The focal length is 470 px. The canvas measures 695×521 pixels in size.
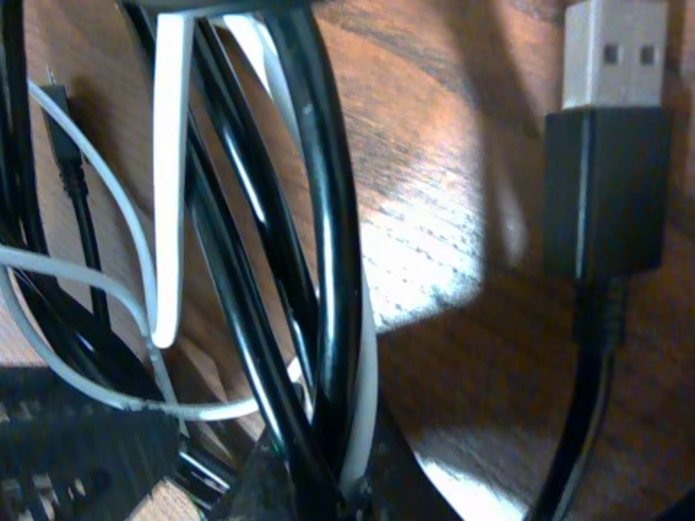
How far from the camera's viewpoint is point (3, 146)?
4.21 inches

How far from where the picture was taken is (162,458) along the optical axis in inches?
4.36

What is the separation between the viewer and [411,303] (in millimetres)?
86

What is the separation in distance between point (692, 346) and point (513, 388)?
26 mm

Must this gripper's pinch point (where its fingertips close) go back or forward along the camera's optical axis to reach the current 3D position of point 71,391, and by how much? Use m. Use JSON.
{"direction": "forward", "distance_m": 0.025}

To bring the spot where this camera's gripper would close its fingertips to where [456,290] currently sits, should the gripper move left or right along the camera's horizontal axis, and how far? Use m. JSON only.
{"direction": "right", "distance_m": 0.024}

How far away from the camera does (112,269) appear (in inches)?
5.38

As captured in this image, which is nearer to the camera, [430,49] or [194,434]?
[430,49]

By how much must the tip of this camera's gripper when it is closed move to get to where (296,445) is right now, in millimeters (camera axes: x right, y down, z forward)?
(-2, -8, -27)

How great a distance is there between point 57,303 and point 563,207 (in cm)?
11.7

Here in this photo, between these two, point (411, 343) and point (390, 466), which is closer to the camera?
point (390, 466)

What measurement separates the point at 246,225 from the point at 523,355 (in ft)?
0.200

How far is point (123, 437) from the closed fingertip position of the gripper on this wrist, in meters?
0.046

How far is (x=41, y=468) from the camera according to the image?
0.298 feet

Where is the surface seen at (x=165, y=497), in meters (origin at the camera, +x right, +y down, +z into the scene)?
(-0.056, 0.074, 0.142)

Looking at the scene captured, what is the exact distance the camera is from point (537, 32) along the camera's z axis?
0.221ft

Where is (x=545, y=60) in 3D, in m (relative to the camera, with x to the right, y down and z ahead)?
(0.028, -0.028, 0.068)

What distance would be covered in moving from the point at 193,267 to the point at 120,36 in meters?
0.060

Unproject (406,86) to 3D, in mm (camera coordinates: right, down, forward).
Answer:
(10, -29, 79)

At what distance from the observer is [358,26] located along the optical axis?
0.081 m

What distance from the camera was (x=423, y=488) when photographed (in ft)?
0.195

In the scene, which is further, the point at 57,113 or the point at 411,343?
the point at 57,113

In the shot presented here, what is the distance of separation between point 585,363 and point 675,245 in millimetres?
21

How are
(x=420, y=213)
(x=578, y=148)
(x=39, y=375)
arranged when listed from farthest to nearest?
1. (x=39, y=375)
2. (x=420, y=213)
3. (x=578, y=148)

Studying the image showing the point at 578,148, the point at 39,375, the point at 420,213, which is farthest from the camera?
the point at 39,375

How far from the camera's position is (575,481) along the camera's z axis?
7.7 cm
